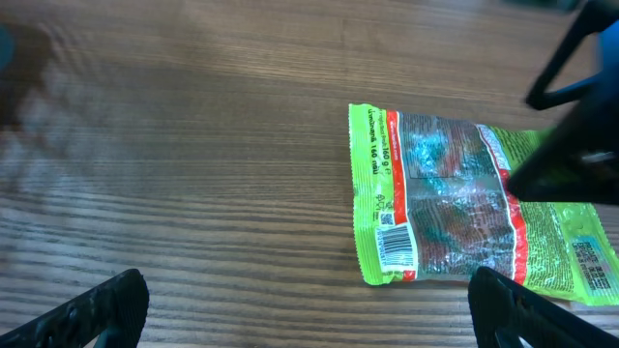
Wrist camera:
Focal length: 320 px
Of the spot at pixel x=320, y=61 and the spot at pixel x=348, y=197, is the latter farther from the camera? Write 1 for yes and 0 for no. 0
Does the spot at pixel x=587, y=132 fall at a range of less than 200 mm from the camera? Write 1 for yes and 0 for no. 1
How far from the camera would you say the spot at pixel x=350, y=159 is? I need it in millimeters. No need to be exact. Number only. 246
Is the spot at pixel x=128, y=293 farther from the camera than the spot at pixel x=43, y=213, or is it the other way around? spot at pixel x=43, y=213
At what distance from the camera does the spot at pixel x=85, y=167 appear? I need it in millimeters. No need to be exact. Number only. 209
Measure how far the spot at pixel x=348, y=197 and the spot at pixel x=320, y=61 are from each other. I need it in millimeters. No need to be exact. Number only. 144
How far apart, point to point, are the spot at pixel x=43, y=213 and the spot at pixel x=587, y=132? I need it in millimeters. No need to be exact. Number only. 290
